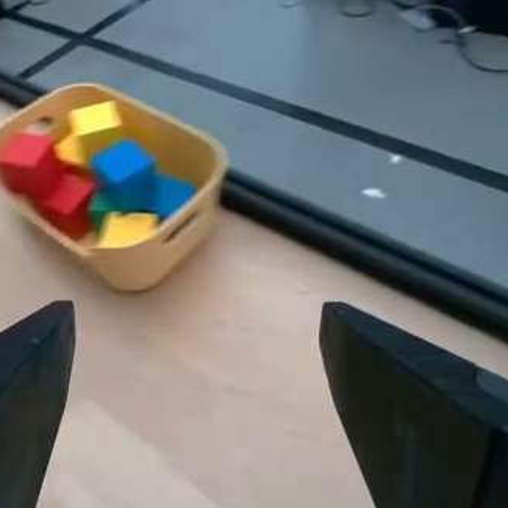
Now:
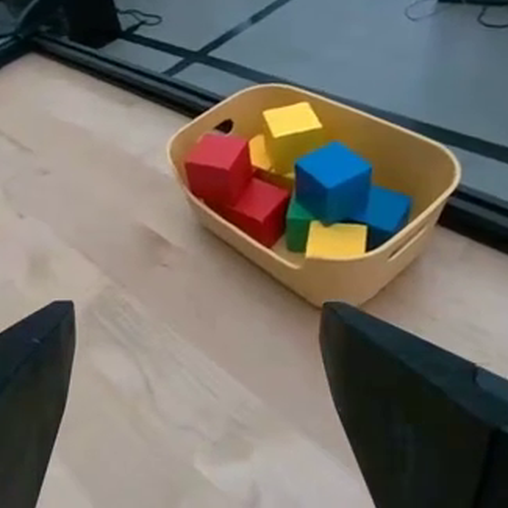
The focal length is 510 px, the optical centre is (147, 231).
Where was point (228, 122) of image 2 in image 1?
[49, 120]
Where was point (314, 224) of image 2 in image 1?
[113, 214]
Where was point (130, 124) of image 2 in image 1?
out of view
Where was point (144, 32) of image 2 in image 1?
[28, 11]
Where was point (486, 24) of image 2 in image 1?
[346, 13]
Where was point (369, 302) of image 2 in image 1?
[160, 284]
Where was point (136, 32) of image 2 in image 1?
[20, 11]
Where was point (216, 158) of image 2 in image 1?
[22, 157]
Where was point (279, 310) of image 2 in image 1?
[85, 294]
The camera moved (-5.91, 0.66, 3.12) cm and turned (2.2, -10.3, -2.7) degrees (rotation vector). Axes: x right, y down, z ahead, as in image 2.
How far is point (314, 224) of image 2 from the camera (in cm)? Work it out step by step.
Same point in image 1: (113, 214)
Lens distortion: small
Corrected for the turn = (113, 214) rotated by (-2.2, 10.3, 2.7) degrees = (205, 234)
Disparity in x = 205 − 314 = -109 px
Pixels from centre = 205 − 147 = 58 px
Depth = (focal length × move right − pixels from centre × move ahead) ÷ disparity = (510 × (-5.91) − 58 × 3.12) ÷ (-109) = (-3014.1 − 180.96) ÷ (-109) = -3195.06 ÷ (-109) = 29.3 cm
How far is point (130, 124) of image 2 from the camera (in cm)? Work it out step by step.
Same point in image 1: out of view, so can't triangulate
Estimated depth ≈ 46.6 cm
